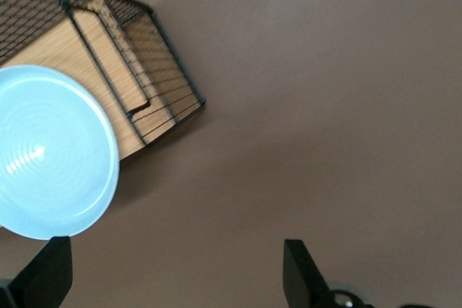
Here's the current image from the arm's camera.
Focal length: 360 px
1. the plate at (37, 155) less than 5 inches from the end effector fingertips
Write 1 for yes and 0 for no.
0
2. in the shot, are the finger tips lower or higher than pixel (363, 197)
lower
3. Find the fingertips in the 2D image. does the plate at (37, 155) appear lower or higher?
higher
